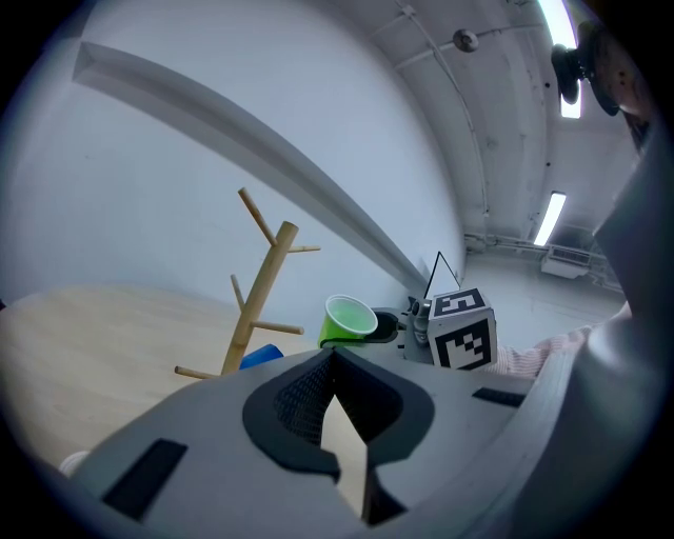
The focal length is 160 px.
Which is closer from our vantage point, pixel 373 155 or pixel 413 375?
pixel 413 375

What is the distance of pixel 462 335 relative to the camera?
0.11m

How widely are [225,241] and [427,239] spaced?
1.64 m

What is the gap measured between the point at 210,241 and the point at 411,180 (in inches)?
55.28

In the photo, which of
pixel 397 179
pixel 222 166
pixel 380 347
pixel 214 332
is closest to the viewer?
pixel 380 347

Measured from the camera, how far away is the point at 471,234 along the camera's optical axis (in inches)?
101.86

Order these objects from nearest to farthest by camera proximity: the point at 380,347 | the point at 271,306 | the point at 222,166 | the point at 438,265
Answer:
the point at 380,347 < the point at 222,166 < the point at 271,306 < the point at 438,265

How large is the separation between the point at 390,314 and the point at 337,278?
31.30 inches

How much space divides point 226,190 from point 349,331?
729 mm

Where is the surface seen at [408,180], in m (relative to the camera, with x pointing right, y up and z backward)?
(0.582, 0.659, -1.098)

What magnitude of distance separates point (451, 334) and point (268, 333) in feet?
2.09

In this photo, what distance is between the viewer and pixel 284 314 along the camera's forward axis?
833 mm

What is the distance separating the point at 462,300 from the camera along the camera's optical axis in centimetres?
13.8

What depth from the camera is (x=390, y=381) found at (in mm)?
61

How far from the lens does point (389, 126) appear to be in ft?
2.91

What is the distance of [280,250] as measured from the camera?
170 mm

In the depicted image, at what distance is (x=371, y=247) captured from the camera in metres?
1.16

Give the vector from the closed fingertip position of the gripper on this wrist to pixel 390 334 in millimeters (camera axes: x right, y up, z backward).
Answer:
(75, -50, -105)

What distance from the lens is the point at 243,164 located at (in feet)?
1.90

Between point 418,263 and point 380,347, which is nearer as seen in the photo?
point 380,347

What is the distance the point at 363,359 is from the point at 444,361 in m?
0.09

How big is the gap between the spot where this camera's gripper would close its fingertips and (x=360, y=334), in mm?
66

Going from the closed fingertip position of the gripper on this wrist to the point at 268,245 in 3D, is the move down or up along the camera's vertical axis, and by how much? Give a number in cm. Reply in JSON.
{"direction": "up", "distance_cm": 14.2}

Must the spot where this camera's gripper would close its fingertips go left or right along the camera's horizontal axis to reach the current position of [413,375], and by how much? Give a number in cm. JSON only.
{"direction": "right", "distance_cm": 3.2}

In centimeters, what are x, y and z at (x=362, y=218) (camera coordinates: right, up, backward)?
(17.5, 27.9, -93.6)

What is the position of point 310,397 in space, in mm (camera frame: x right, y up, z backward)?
(-13, -74, -73)

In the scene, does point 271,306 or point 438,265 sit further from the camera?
point 438,265
